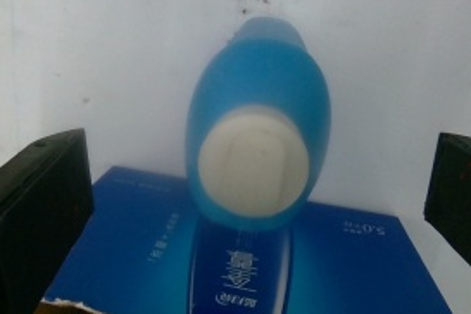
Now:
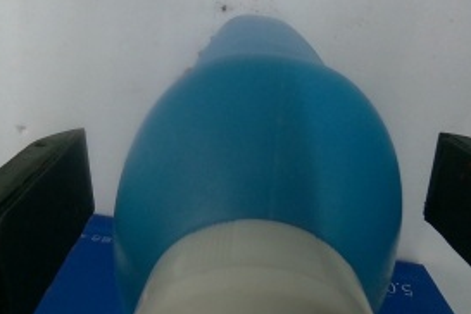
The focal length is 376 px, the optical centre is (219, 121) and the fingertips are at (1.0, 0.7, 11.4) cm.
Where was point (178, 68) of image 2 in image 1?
[209, 56]
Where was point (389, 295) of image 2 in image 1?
[364, 233]
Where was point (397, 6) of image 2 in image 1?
[376, 11]
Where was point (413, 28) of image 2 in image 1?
[388, 29]
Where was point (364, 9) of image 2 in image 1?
[351, 14]
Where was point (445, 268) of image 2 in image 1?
[417, 223]
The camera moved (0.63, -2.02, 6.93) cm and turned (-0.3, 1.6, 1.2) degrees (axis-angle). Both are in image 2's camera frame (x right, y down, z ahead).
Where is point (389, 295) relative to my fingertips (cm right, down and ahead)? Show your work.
Match in image 1: (364, 233)
Lens distortion: small
With the camera's turn undone = (364, 233) rotated by (0.3, -1.6, -1.2) degrees = (354, 227)
Disparity in y = 227 - 295 = -68 px
Pixels from centre = 227 - 121 = 106 px
Depth = (focal length * move down - pixels from centre * move ahead) / disparity = (376 * (-2.02) - 106 * 6.93) / (-68) = (-759.52 - 734.58) / (-68) = -1494.1 / (-68) = 22.0 cm
Right of the camera: about 10.0 cm
Down from the camera: about 10.4 cm
Offset = (right, down, depth) - fingertips = (10.0, 10.4, 22.0) - (1.0, 0.7, 11.4) = (9.0, 9.7, 10.6) cm
If I closed now, would that point be between the fingertips? no
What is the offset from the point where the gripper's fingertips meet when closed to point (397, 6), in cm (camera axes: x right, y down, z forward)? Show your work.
Match in image 1: (376, 11)
Lens distortion: small
With the camera's turn undone = (376, 11) rotated by (0.3, -1.6, -1.2) degrees = (362, 7)
Disparity in x = 362 - 397 = -35 px
Pixels from centre = 362 - 219 = 143 px
Depth = (focal length * move right - pixels from centre * move ahead) / disparity = (376 * 0.63 - 143 * 6.93) / (-35) = (236.88 - 990.99) / (-35) = -754.11 / (-35) = 21.5 cm
Right of the camera: about 10.3 cm
Down from the camera: about -6.7 cm
Offset = (right, down, depth) - fingertips = (10.3, -6.7, 21.5) - (1.0, 0.7, 11.4) = (9.3, -7.4, 10.1) cm
If I closed now, would that point be between the fingertips? no
